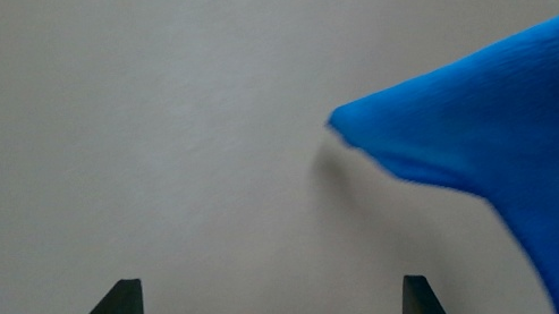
What depth does the camera see the towel seen at 542,124 at, in centimeters? Reply in plain English. -> I'd estimate 18.0 centimetres.
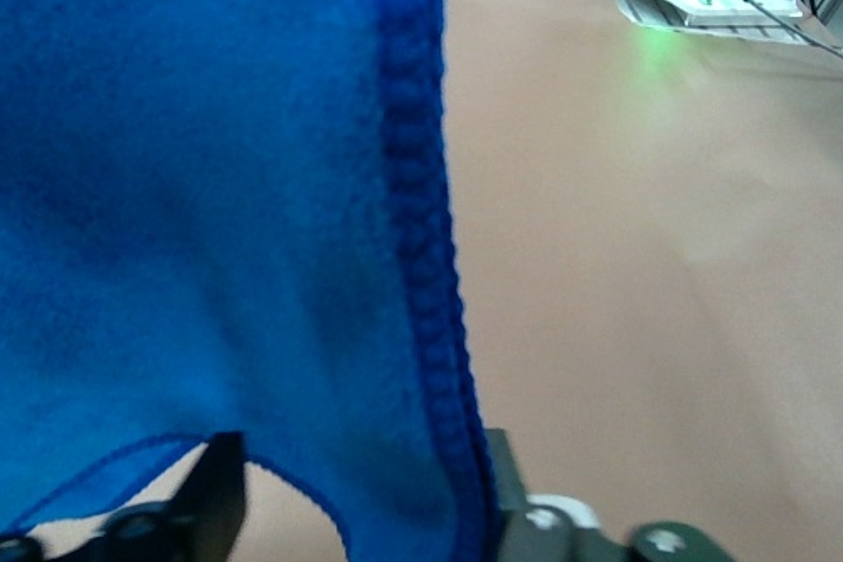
What depth does the camera see the towel seen at 155,214 at, in centimeters? Reply in plain English. -> I'd estimate 11.7 centimetres.
